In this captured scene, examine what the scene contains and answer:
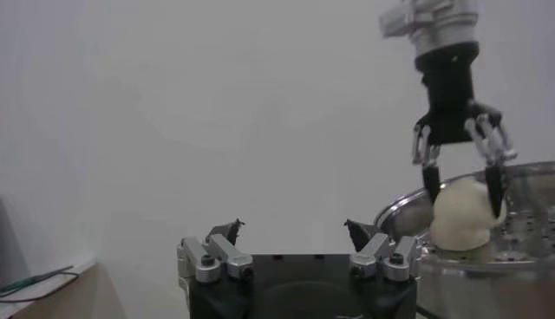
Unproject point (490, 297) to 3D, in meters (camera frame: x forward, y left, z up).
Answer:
(0.241, -0.180, -0.117)

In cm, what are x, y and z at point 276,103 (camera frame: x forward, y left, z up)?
(65.2, 0.6, 13.0)

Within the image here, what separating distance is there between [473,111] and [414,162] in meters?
0.089

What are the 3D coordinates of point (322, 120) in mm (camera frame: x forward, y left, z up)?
(654, -99, 93)

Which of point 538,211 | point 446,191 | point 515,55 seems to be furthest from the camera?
point 515,55

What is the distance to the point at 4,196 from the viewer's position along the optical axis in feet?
2.201

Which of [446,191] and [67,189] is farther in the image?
[67,189]

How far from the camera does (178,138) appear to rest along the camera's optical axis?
26.05 inches

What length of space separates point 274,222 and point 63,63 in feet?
1.985

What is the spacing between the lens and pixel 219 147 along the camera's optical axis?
26.13 inches

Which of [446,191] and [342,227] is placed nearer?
[446,191]

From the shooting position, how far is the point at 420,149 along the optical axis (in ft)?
1.171

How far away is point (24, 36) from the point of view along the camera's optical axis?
2.080 feet

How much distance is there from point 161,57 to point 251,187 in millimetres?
359

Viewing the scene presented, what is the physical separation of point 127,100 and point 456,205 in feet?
2.203

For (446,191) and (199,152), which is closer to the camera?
(446,191)

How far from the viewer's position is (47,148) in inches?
26.05

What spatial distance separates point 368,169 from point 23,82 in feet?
2.678

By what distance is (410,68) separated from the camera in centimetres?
63.9

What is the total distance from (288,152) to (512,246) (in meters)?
0.429

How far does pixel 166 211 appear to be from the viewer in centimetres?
68.0

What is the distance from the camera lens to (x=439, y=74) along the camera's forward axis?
12.48 inches

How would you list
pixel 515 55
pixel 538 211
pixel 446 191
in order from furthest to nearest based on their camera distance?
pixel 515 55, pixel 538 211, pixel 446 191
